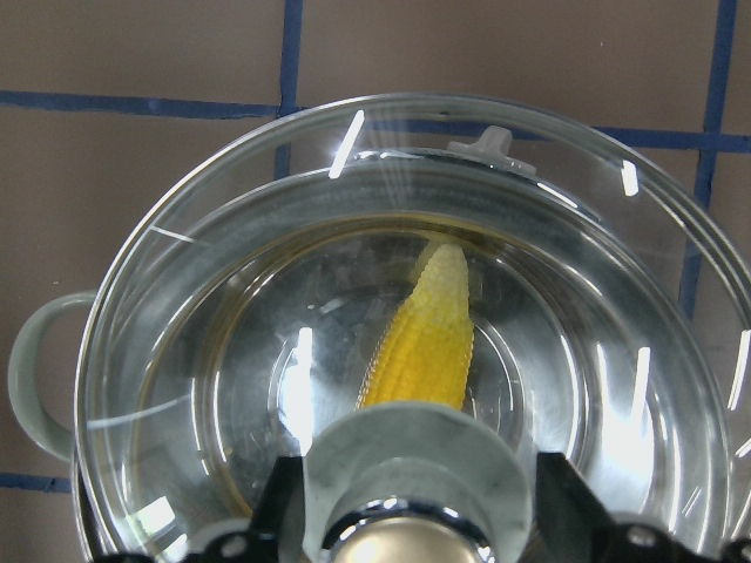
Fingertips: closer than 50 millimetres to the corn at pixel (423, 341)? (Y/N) N
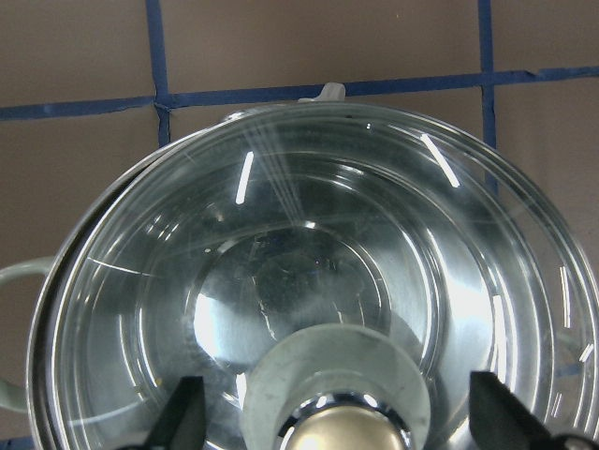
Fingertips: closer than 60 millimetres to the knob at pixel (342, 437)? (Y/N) Y
